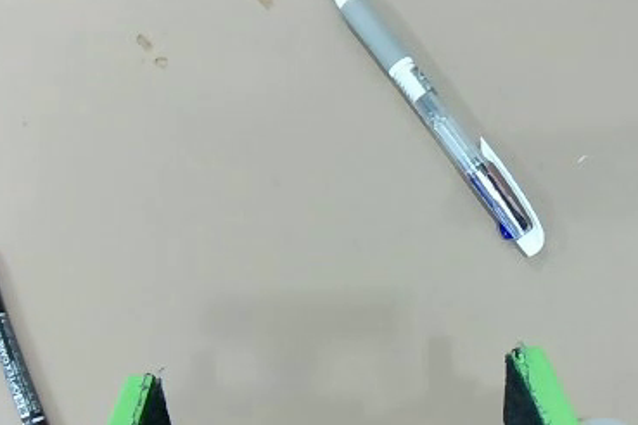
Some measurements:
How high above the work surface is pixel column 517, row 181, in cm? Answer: 0.0 cm
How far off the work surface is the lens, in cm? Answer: 24.9 cm
